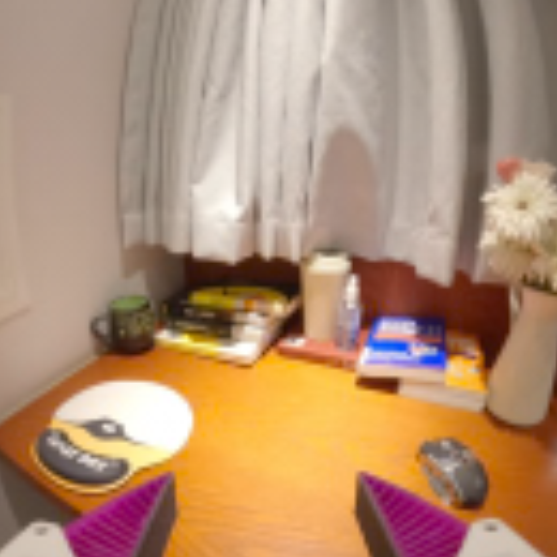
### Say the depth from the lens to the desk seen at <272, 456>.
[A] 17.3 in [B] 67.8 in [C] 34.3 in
A

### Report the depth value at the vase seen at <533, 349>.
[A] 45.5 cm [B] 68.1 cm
A

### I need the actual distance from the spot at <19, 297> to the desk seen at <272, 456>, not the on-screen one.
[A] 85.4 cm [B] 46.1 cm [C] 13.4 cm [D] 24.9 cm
B

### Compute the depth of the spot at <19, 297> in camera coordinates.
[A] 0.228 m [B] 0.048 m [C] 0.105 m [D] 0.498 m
D

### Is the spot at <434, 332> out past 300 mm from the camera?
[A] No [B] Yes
B

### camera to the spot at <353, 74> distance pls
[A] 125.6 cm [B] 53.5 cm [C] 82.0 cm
B

